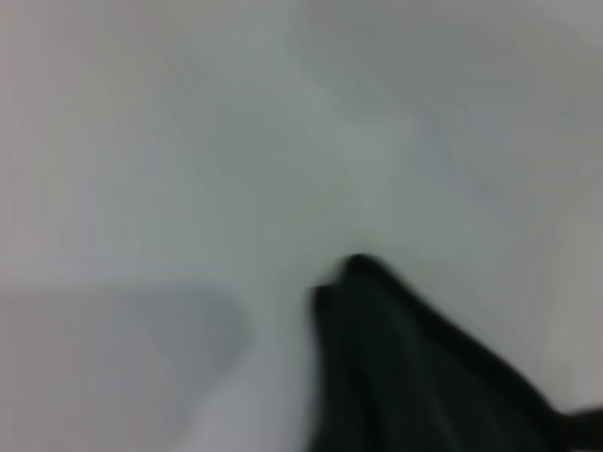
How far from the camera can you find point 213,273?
22.6 cm

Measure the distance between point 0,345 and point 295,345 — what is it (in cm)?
9.0

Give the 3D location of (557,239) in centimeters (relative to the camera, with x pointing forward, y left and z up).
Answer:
(25.6, -9.4, -0.5)

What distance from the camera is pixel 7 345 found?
205 mm

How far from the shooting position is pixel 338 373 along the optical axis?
0.216 m

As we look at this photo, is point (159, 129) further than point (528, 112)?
No

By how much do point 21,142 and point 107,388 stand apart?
8.7cm

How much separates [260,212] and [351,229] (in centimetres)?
3.2

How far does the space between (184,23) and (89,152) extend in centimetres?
6.4

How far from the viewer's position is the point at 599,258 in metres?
0.257

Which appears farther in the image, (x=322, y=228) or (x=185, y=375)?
(x=322, y=228)

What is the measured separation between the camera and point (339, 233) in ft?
0.787

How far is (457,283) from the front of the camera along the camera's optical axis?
24.2 centimetres

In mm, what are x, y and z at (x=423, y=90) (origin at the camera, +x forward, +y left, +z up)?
(269, -47, 52)

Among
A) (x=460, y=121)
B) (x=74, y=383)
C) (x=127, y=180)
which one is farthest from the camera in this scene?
(x=460, y=121)

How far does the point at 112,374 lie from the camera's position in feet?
0.682

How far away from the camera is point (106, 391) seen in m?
0.206
